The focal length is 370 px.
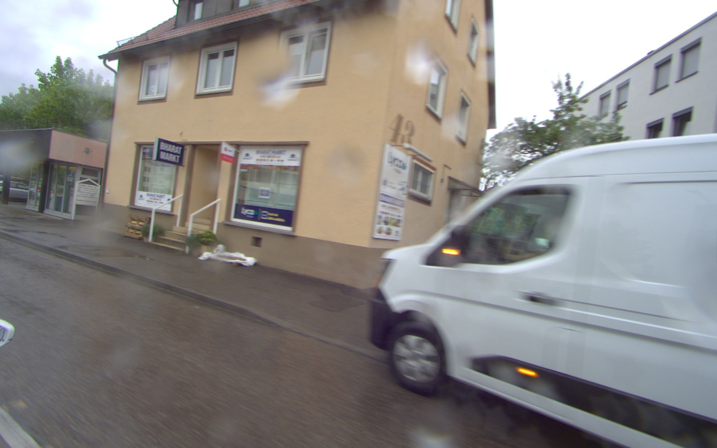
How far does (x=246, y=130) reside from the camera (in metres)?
11.1

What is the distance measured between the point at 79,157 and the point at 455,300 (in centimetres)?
2290

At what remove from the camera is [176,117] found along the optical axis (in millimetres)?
12974

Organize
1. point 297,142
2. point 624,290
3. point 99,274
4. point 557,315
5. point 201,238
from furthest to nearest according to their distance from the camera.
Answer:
point 201,238
point 297,142
point 99,274
point 557,315
point 624,290

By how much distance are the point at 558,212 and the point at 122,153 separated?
16.5 metres

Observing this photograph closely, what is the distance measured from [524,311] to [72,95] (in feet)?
123

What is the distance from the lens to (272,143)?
33.9 feet

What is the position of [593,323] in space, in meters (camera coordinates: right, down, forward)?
(1.70, 0.63, 2.68)

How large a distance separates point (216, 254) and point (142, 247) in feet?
9.20

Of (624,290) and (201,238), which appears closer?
(624,290)

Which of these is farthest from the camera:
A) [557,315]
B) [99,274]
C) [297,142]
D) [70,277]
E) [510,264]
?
[297,142]

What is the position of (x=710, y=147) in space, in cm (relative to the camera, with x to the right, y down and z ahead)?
(231, -55, 243)

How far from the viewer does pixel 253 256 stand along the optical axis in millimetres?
10654

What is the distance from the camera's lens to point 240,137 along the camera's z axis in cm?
1120

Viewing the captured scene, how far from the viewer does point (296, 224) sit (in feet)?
32.2

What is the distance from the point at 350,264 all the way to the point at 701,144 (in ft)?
23.2

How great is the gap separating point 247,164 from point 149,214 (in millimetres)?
5135

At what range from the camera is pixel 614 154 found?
281cm

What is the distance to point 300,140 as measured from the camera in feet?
32.7

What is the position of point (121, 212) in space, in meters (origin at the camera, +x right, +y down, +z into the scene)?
(-9.43, -0.83, 14.57)

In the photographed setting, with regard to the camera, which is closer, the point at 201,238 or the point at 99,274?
the point at 99,274

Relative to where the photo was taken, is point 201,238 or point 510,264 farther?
point 201,238

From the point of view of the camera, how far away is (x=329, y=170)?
9380 millimetres
